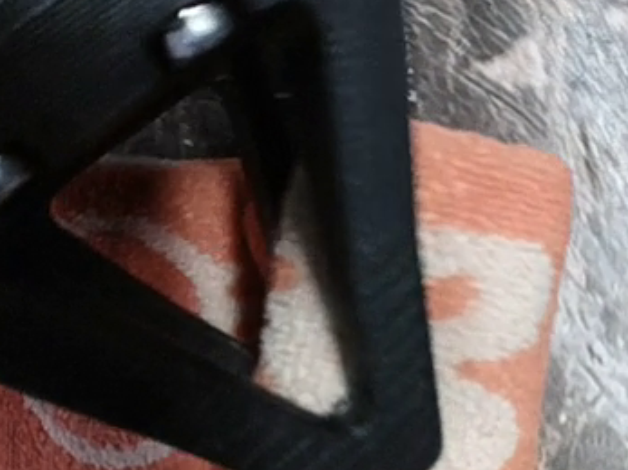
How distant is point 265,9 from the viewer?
0.152ft

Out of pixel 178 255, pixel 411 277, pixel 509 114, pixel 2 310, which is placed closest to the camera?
pixel 2 310

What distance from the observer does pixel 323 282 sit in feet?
0.248

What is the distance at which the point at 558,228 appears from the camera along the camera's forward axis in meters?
0.087

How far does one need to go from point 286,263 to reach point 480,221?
0.027 metres

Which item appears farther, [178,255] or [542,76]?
[542,76]

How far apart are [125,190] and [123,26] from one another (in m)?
0.073

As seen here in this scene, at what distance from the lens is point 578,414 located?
0.366 feet

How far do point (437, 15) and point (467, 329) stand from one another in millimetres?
81

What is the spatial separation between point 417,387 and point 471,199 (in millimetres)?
28

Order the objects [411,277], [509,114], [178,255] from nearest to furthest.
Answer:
[411,277], [178,255], [509,114]

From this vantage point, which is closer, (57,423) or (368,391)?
(368,391)

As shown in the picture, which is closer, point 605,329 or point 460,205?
point 460,205

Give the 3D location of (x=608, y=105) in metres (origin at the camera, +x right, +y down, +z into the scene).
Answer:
(0.062, -0.029, 0.121)

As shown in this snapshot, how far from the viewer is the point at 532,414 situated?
8.6cm

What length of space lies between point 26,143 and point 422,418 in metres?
0.053

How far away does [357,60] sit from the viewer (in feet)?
0.170

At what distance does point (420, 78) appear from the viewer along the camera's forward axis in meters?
0.130

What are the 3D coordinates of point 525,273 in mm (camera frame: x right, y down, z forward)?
(30, 5, 83)

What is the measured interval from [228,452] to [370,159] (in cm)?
3.3

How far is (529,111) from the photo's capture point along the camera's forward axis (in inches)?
4.88

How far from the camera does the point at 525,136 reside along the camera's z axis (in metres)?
0.123

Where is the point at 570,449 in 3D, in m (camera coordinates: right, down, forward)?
(0.051, 0.042, 0.110)
